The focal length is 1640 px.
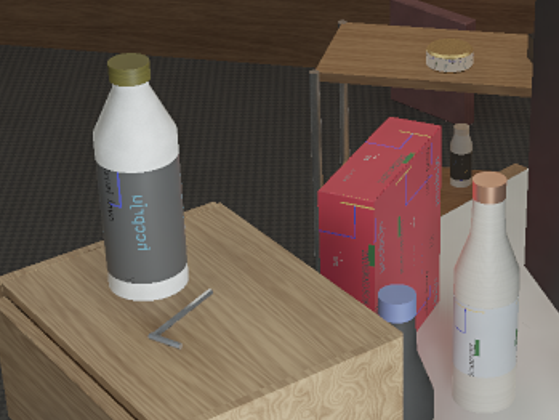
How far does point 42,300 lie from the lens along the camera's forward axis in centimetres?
124.8

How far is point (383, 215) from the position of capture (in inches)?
58.68

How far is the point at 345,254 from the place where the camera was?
1503mm

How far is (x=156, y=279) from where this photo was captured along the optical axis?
1234 millimetres
